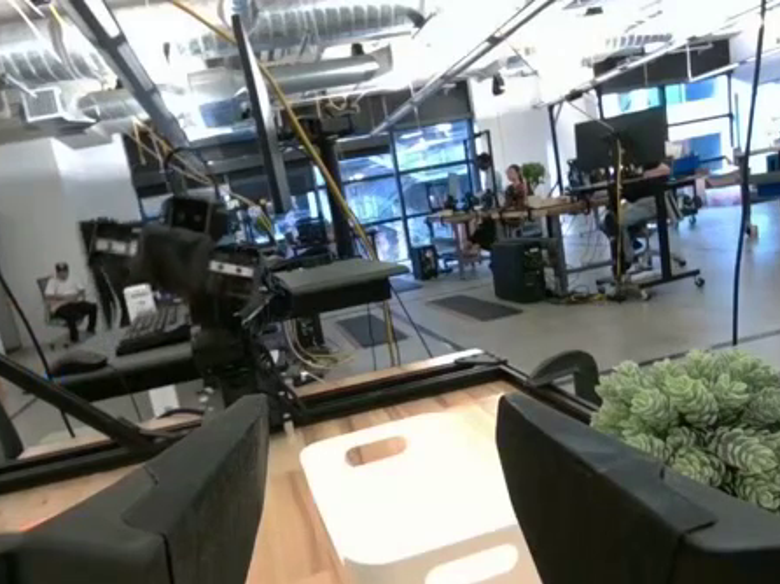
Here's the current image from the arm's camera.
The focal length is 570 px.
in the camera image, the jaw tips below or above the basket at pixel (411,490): above
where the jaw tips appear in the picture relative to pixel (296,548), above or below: above
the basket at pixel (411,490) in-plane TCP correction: 5.3cm right, then 25.7cm down
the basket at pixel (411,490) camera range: 49.2cm
